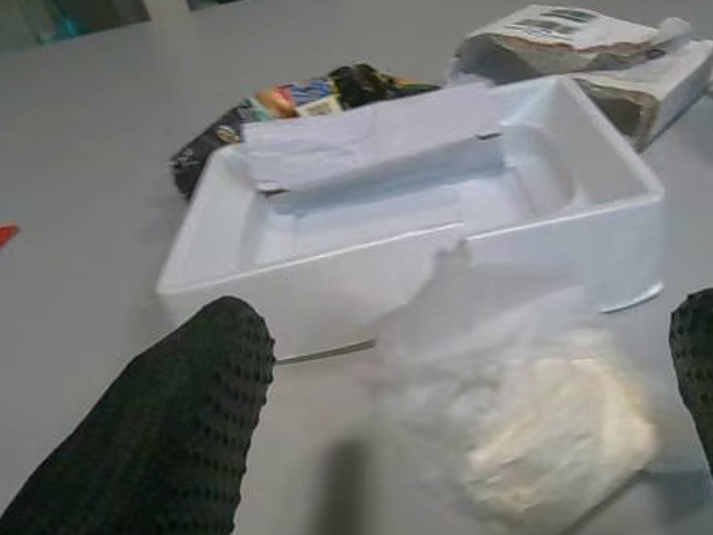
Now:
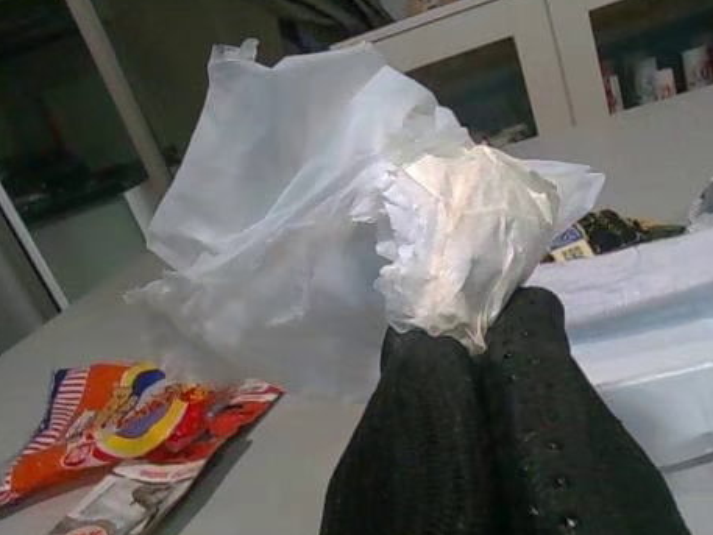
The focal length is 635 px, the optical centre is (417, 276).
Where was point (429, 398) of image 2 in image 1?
on the gripper
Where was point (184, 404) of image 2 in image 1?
out of view
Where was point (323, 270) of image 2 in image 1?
out of view
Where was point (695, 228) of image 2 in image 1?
[448, 89]
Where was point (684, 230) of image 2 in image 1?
[437, 90]
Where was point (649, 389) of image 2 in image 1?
[350, 260]
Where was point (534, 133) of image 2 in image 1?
out of view
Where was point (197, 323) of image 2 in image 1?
out of view
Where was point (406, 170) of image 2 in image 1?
out of view
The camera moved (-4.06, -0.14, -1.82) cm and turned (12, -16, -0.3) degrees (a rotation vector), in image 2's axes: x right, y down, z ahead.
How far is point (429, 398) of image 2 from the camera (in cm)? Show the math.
Match in image 1: it moves with the camera, so can't triangulate
Depth ≈ 7.2 cm
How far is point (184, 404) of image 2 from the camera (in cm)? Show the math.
Match in image 1: out of view, so can't triangulate
Depth ≈ 32.2 cm
